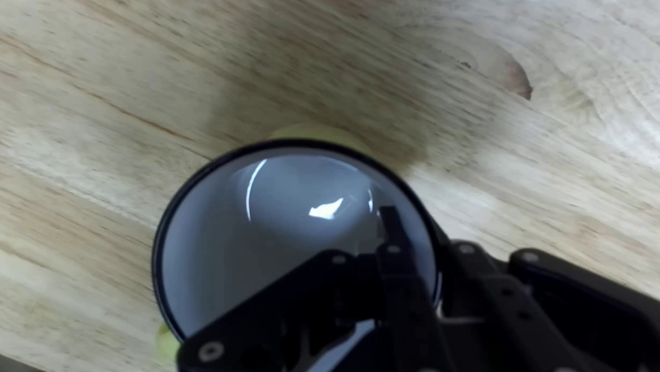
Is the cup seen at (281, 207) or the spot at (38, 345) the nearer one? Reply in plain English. Between the cup seen at (281, 207) and the spot at (38, 345), the one more in the foreground is the cup seen at (281, 207).
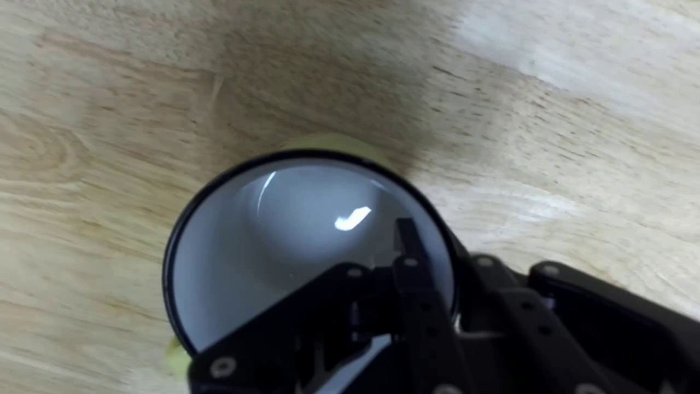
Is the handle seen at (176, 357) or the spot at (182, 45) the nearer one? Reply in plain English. Between the handle seen at (176, 357) and the spot at (182, 45), the one more in the foreground is the spot at (182, 45).
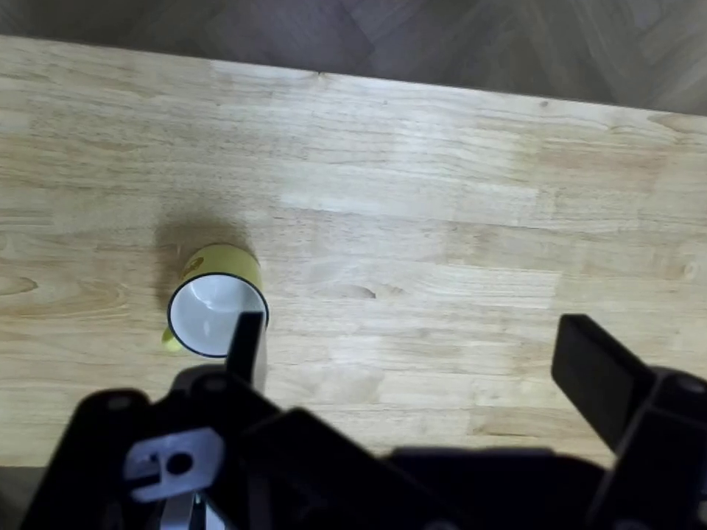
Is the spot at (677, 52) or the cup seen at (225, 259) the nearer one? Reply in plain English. Between the spot at (677, 52) and the cup seen at (225, 259), the one more in the foreground is the cup seen at (225, 259).
